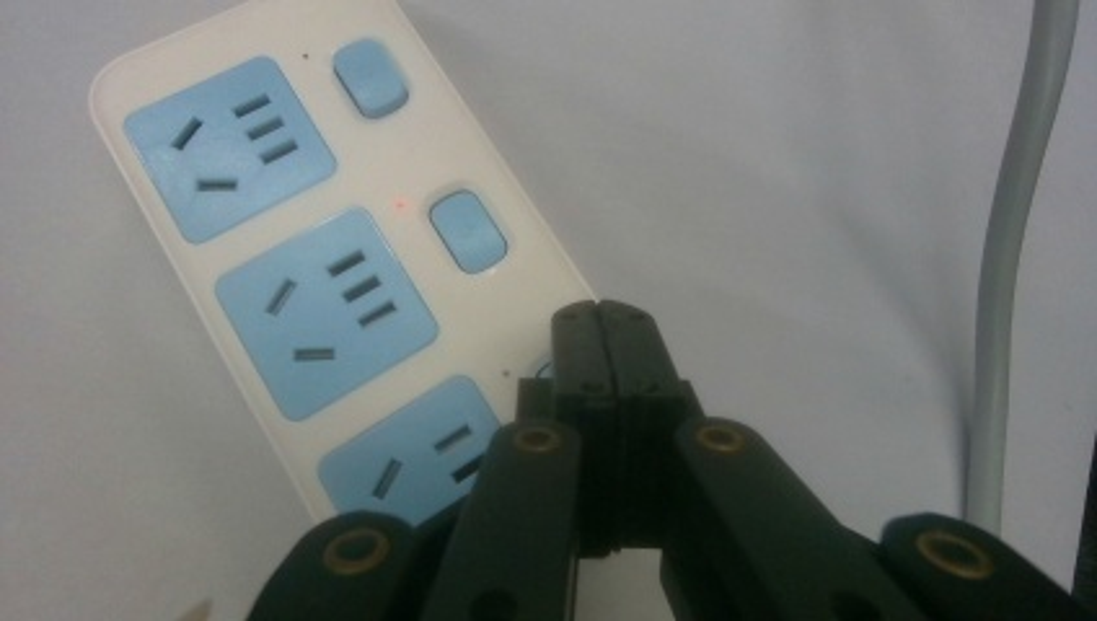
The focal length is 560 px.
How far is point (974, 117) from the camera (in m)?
0.175
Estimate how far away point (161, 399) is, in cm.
13.3
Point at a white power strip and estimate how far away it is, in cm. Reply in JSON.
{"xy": [379, 275], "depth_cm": 11.4}
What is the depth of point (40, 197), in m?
0.140
